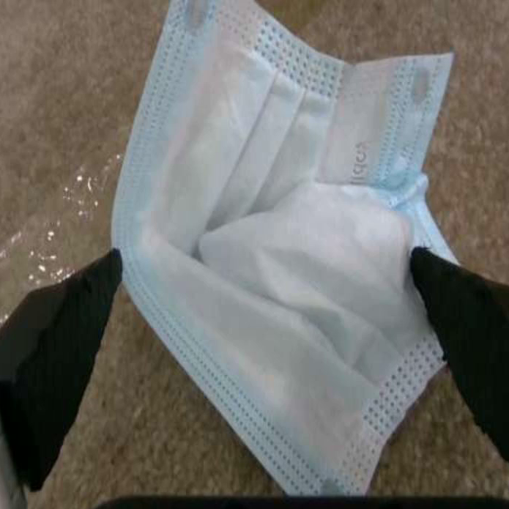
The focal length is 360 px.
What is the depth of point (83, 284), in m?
0.101
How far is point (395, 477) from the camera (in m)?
0.109
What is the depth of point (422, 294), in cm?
11.7
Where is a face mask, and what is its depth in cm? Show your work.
Position in the image: (272, 213)
Edges: (112, 229), (408, 262)
Size in pixels = √((408 - 112)² + (262 - 229)²) = 298 px
Physical size ≈ 11.0 cm
Distance from the camera = focal length × physical size / size in pixels = 360 × 11.0 / 298 = 13.3 cm
